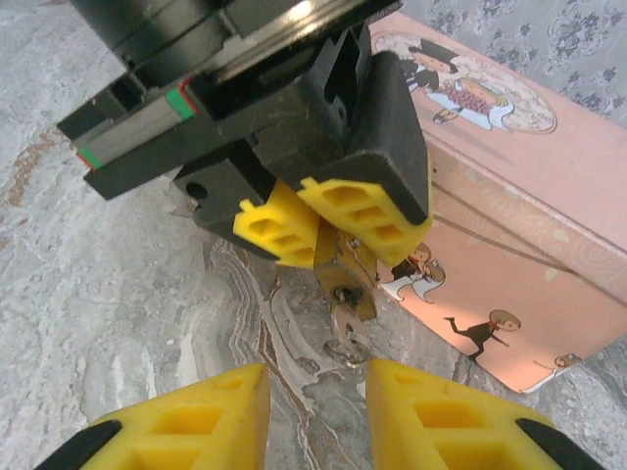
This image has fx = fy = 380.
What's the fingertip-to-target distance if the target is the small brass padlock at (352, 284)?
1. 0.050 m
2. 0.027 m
2
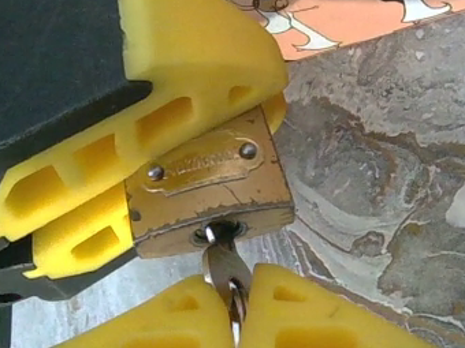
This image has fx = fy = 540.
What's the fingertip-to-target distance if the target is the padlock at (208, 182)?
0.022 m
